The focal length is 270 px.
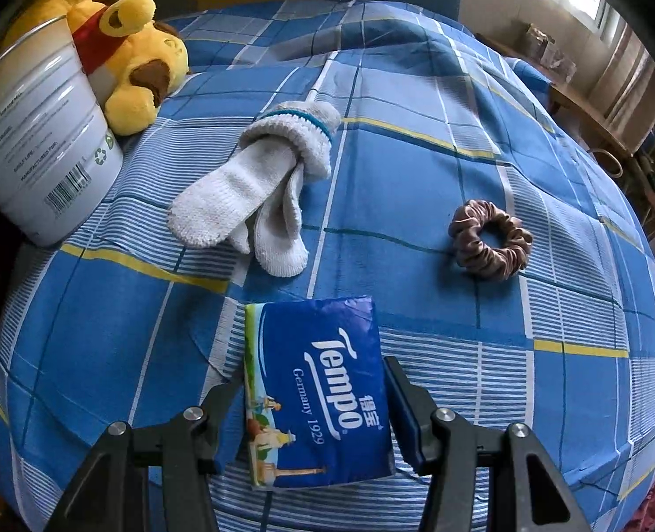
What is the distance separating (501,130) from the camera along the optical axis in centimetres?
21.8

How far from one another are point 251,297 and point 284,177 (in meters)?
0.063

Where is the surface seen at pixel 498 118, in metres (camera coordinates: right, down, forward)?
(0.190, -0.168, 0.223)

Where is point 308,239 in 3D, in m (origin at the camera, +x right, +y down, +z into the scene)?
(-0.010, -0.015, 0.149)

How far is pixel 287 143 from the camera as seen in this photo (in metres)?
0.130

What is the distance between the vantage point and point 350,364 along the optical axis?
0.093 m

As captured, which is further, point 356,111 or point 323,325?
point 356,111

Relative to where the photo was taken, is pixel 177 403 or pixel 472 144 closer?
pixel 177 403

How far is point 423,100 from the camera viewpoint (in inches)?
9.17

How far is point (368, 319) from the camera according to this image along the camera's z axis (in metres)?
0.102

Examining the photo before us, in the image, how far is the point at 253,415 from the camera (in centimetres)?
8.4

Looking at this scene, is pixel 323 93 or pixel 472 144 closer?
pixel 472 144

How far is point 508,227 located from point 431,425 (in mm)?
142

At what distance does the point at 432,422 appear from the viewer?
0.235ft

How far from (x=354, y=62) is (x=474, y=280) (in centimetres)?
30.9

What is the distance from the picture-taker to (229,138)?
0.617 ft

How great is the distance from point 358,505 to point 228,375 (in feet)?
0.277
